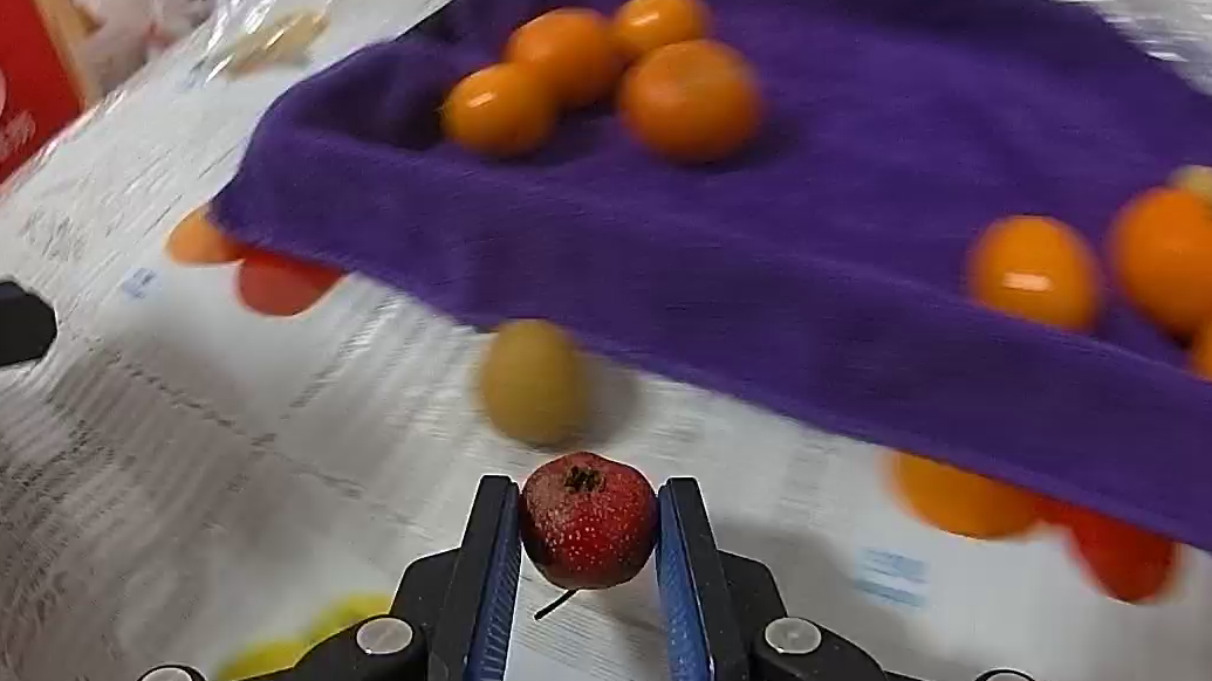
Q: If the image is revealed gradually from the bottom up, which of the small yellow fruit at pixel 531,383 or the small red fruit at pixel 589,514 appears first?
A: The small red fruit.
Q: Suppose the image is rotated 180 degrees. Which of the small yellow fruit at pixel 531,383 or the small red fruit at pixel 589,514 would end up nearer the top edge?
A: The small red fruit.
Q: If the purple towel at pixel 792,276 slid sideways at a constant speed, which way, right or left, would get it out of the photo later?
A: Left.
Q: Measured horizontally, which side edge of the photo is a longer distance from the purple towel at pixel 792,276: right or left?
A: Left.
